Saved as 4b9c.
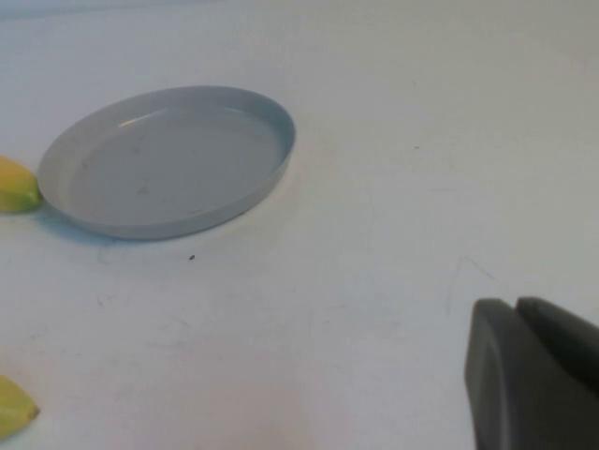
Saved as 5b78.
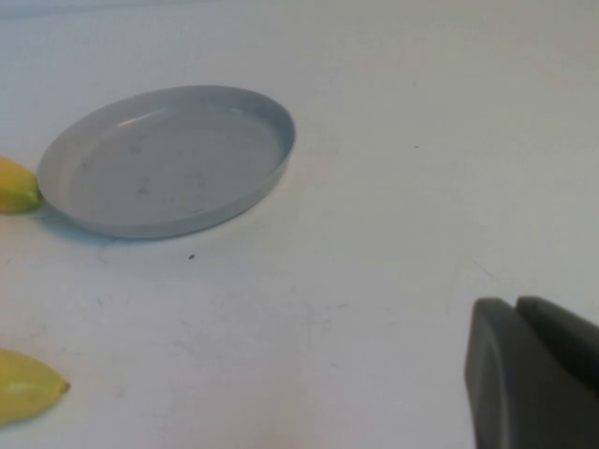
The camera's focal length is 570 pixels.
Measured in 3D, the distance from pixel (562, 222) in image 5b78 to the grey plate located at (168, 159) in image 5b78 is 27.9 centimetres.
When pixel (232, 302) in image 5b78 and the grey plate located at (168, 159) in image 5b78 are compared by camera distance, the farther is the grey plate located at (168, 159) in image 5b78.
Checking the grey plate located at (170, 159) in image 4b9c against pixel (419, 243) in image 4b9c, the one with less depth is pixel (419, 243) in image 4b9c.
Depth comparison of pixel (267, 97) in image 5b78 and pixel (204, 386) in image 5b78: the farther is pixel (267, 97) in image 5b78.
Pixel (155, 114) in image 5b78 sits 48.2 centimetres from the camera.
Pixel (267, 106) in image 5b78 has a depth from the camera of 46.4 centimetres.
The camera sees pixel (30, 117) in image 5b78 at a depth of 51.7 centimetres.
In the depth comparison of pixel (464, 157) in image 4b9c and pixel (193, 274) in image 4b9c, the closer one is pixel (193, 274) in image 4b9c.
